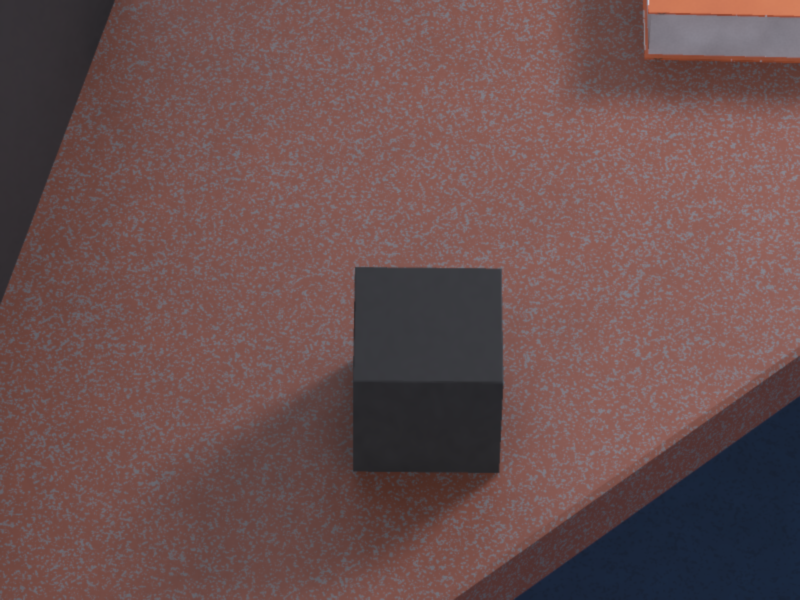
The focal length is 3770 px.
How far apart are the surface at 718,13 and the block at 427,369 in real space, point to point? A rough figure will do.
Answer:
~0.2 meters
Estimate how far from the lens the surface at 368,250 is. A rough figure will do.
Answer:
~1.4 meters
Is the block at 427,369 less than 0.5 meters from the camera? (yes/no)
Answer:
no
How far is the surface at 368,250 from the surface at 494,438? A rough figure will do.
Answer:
~0.1 meters
